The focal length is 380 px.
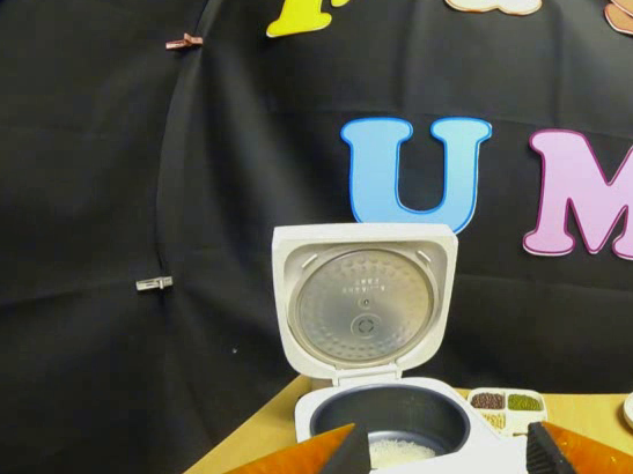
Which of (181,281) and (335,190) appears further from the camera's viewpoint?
(181,281)

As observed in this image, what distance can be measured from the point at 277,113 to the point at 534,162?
60.1 centimetres

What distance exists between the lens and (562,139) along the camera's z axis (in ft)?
2.000

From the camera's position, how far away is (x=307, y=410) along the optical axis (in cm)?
46.2

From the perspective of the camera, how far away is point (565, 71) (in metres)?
0.595

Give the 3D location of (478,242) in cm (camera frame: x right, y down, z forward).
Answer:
(33.0, 1.0, 70.6)

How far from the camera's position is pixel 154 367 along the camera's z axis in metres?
0.931

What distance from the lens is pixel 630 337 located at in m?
0.560

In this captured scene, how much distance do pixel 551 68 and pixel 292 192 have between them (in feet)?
2.187

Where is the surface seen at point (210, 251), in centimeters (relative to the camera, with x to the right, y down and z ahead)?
(-28.9, 3.9, 96.8)

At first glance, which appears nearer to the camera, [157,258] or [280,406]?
[280,406]

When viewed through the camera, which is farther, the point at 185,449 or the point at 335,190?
the point at 185,449

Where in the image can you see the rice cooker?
(409,460)

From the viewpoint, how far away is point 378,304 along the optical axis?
49.2 centimetres

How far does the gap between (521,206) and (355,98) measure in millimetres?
453

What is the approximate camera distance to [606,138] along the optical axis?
0.567 metres

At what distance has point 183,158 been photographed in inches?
38.33

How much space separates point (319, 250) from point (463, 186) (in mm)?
420
